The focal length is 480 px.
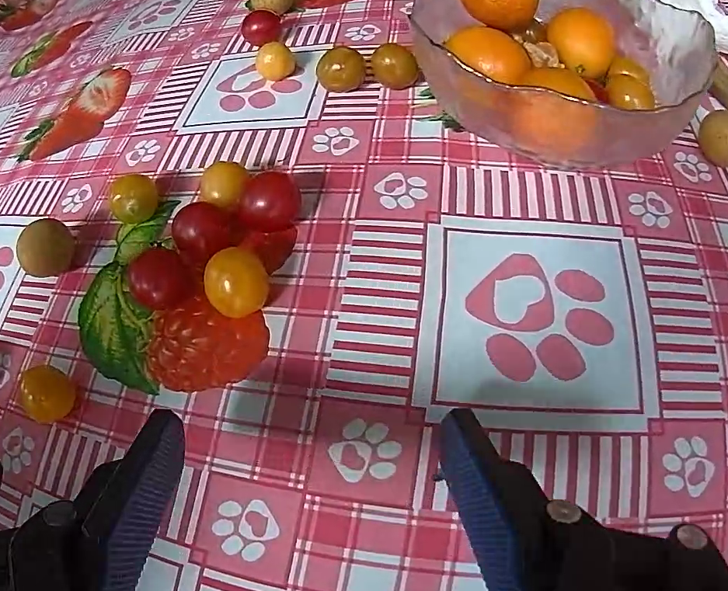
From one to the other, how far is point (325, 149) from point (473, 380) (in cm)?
11.1

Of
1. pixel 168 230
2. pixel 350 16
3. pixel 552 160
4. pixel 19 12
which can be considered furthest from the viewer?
pixel 19 12

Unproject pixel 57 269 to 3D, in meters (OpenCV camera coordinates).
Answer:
(-0.125, -0.011, 0.167)

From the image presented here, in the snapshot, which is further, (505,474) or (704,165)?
(704,165)

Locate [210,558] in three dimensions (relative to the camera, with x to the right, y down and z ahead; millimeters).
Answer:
(-41, 75, 115)

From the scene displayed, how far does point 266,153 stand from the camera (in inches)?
7.63

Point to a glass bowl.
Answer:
[563, 124]

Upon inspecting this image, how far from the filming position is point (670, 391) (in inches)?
4.81

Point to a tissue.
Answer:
(703, 8)

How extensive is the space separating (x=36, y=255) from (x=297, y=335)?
0.114 m

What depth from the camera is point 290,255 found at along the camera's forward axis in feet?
0.540

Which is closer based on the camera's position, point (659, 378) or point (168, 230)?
point (659, 378)

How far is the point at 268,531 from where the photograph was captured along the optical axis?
11.9 cm

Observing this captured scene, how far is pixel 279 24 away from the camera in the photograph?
0.233 meters

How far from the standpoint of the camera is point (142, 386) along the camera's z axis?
5.72 inches

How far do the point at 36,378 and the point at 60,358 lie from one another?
2.5 centimetres

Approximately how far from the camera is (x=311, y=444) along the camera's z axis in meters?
0.130

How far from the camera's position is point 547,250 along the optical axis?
0.501 feet

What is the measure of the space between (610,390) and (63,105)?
33.7cm
